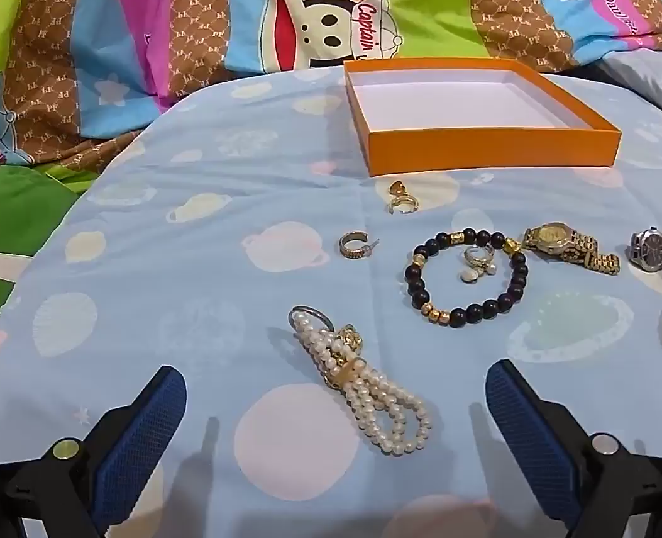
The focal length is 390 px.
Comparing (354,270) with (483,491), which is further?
(354,270)

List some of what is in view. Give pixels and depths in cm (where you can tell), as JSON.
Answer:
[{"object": "small hoop earring", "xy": [356, 244]}, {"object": "orange box", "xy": [484, 117]}, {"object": "gold charm", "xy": [402, 200], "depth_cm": 23.4}, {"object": "pearl keychain", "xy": [364, 381], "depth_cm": 14.1}, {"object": "small pearl earring", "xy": [478, 265], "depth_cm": 18.6}, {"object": "blue sheet", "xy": [207, 199], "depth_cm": 25.9}]

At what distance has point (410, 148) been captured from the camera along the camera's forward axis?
0.790 ft

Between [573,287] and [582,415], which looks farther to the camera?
[573,287]

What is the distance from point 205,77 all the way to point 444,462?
59.8 cm

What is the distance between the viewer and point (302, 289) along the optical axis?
191mm

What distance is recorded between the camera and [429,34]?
509 mm

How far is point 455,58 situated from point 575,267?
0.317 meters

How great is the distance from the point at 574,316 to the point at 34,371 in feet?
0.919

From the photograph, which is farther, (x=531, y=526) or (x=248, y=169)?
(x=248, y=169)

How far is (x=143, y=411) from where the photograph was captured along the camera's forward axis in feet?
0.277

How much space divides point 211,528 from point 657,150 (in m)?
0.446

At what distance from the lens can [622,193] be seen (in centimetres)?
22.0

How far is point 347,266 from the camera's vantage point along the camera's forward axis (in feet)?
0.653

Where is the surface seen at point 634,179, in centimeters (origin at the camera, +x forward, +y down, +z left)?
(23.2, -6.8, -24.1)

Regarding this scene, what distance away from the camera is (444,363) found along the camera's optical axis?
0.152 metres

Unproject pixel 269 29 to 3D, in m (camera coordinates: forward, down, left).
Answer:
(0.501, -0.362, 0.094)

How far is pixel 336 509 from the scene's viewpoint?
0.115 meters
